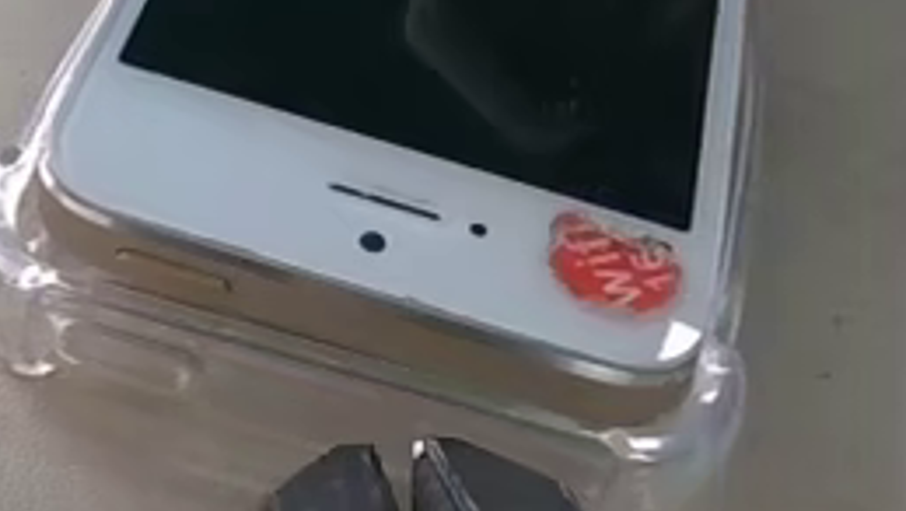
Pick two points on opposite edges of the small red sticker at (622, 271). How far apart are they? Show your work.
True span ~ 1.1 cm
Edges: (549, 246), (675, 289)
Span in pixels = sqrt((675 - 549)**2 + (289 - 246)**2) = 133 px
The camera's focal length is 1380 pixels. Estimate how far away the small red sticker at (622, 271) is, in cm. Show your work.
Depth = focal length * true span / span in pixels = 1380 * 1.1 / 133 = 11.4 cm
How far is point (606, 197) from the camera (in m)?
0.117
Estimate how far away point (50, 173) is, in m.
0.105
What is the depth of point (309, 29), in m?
0.125
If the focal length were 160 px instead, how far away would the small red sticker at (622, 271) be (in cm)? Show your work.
Depth = focal length * true span / span in pixels = 160 * 1.1 / 133 = 1.3 cm
